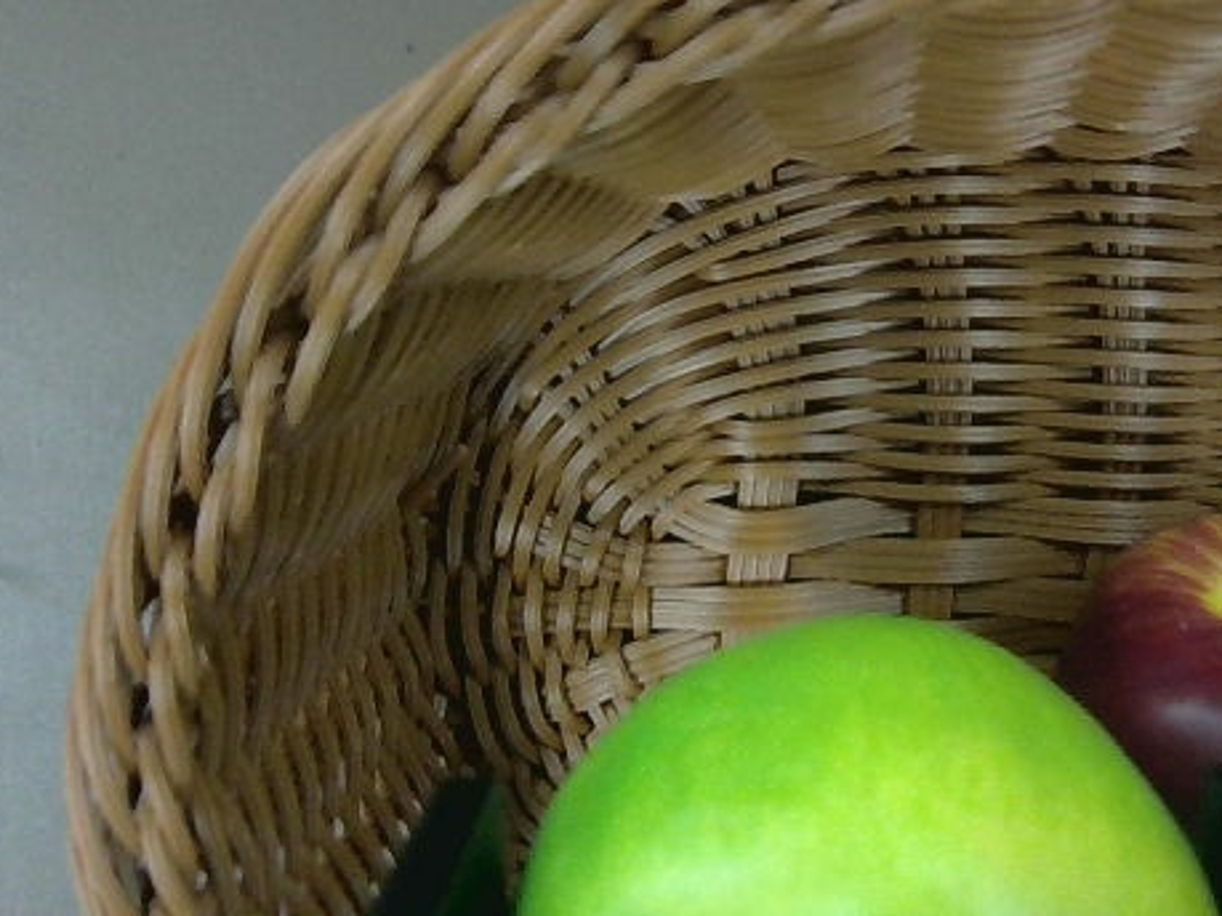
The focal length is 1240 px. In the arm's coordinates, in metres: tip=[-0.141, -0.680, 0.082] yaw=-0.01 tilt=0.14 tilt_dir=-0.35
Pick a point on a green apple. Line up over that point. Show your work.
Green apple: pixel (863, 808)
Going straight down, the gripper lands at: (770, 621)
Offset right in the image ≈ -0.004 m
Offset up in the image ≈ 0.016 m (measured parallel to the ground, though from here the point appears below the landing spot)
Image right, in the arm's axes = (cos(yaw), sin(yaw)) = (cos(-0.01), sin(-0.01)) = (1.000, -0.010)
Image up, in the arm's axes = (-sin(yaw), cos(yaw)) = (0.010, 1.000)
Move = offset right × image right + offset up × image up = -0.004 × (1.000, -0.010) + 0.016 × (0.010, 1.000) = (-0.004, 0.016) m
Goal = tip + move = (-0.141, -0.680) + (-0.004, 0.016) = (-0.145, -0.664) m
Distance to move = √((-0.004)² + 0.016²) = 0.016 m
Lined up to begin with (within 0.02 m)? 0.016 < 0.02, so yes
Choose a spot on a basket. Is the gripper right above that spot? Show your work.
Basket: pixel (922, 235)
Going straight down, the gripper lands at: (770, 621)
Offset right in the image ≈ 0.028 m
Offset up in the image ≈ 0.069 m
Image right, in the arm's axes = (cos(yaw), sin(yaw)) = (cos(-0.01), sin(-0.01)) = (1.000, -0.010)
Image up, in the arm's axes = (-sin(yaw), cos(yaw)) = (0.010, 1.000)
Move = offset right × image right + offset up × image up = 0.028 × (1.000, -0.010) + 0.069 × (0.010, 1.000) = (0.029, 0.069) m
Goal = tip + move = (-0.141, -0.680) + (0.029, 0.069) = (-0.112, -0.611) m
Distance to move = √(0.029² + 0.069²) = 0.075 m
Lined up (within 0.02 m)? 0.075 ≥ 0.02, so no
